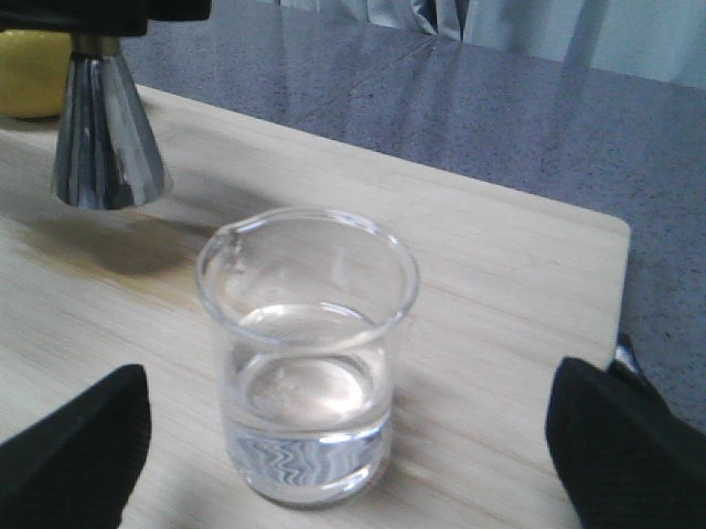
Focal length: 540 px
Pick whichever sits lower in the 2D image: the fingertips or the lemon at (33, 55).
the fingertips
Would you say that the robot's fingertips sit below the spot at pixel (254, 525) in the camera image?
no
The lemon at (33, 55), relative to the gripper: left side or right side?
left
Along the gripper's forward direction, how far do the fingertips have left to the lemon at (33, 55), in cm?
19.4
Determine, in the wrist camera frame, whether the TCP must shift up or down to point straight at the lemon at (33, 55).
up
